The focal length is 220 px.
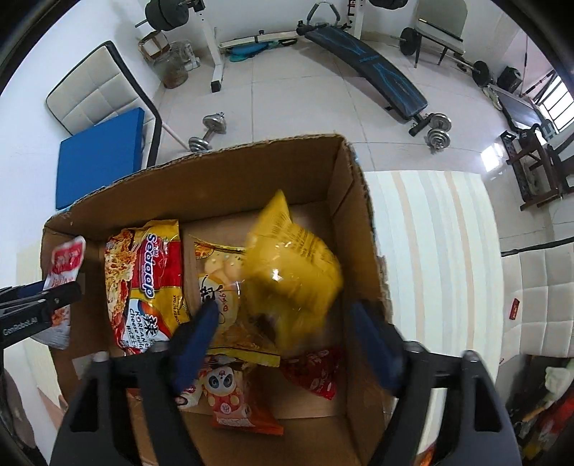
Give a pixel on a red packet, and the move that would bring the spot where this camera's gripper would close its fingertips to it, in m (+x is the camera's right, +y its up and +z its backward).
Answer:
[316, 369], offset (0.025, -0.072, -0.039)

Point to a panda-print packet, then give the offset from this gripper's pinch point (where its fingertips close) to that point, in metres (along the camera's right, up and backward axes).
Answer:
[229, 398], offset (-0.051, -0.102, -0.027)

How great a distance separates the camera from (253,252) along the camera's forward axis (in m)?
0.128

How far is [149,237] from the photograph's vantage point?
0.655ft

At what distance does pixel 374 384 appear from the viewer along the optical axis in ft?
0.382

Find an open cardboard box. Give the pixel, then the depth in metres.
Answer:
(215, 172), 0.143 metres

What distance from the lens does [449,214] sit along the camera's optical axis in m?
0.218

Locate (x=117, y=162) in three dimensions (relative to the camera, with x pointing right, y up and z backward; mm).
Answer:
(-545, 261, -528)

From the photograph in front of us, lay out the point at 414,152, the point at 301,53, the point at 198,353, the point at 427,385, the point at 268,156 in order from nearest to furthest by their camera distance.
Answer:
the point at 427,385
the point at 198,353
the point at 268,156
the point at 414,152
the point at 301,53

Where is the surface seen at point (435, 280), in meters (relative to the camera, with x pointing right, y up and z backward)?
(0.172, -0.043, -0.208)

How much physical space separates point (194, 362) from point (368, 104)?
141.3 centimetres

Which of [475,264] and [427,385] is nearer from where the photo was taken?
[427,385]

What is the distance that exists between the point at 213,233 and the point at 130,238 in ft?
0.328

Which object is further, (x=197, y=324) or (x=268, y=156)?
(x=268, y=156)

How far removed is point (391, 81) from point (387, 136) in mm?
369

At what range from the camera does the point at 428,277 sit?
0.210m

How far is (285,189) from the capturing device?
18.6cm

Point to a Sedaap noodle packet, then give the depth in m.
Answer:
(154, 272), 0.192 m

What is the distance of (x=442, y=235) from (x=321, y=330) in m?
0.179

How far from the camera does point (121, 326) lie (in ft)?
0.596

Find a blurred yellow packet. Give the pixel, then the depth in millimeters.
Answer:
(294, 269), 129 millimeters

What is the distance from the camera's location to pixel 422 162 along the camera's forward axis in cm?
97.4
